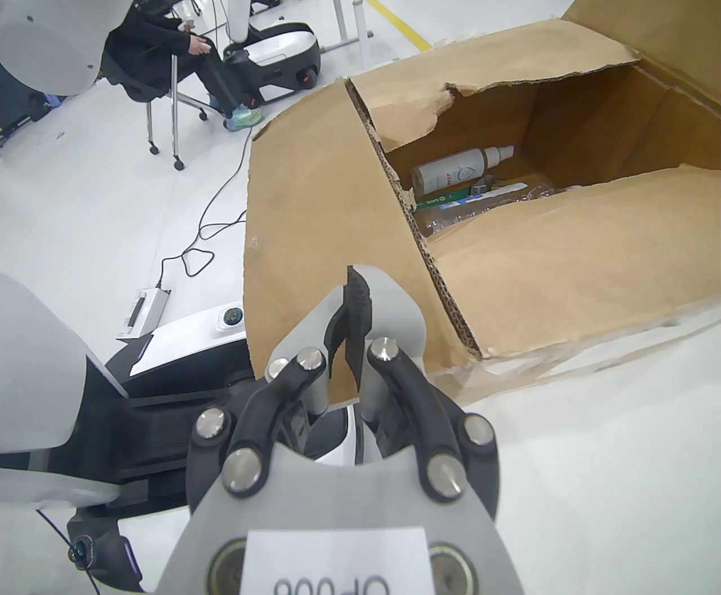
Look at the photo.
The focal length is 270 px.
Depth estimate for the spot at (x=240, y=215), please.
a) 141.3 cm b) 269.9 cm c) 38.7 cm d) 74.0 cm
a
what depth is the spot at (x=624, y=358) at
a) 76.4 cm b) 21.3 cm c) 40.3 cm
b
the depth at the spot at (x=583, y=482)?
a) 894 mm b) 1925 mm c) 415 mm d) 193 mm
d
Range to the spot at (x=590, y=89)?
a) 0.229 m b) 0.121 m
a
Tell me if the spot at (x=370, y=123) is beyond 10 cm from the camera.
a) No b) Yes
b
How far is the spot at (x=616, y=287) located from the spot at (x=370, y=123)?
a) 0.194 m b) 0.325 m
a
